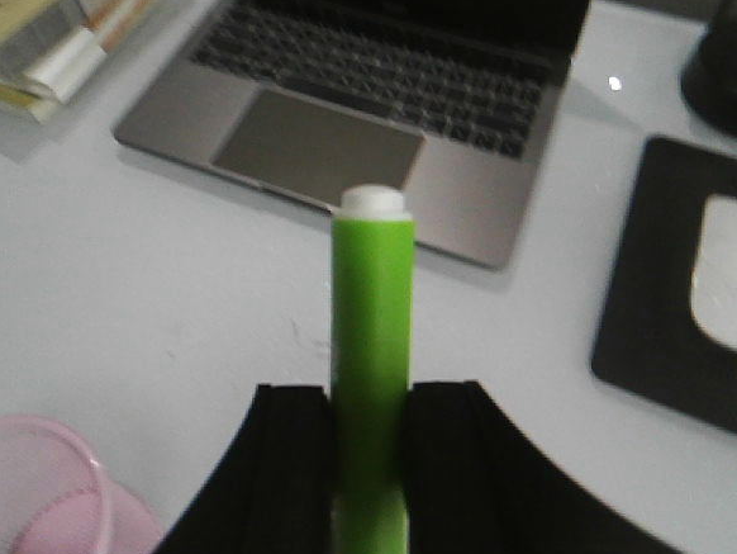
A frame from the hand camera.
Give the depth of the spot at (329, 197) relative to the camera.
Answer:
437 mm
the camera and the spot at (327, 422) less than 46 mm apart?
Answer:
no
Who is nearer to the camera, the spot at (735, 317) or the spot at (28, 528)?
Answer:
the spot at (28, 528)
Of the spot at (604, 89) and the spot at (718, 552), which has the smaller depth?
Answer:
the spot at (718, 552)
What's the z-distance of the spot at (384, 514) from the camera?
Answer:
112 mm
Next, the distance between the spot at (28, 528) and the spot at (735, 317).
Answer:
404 mm
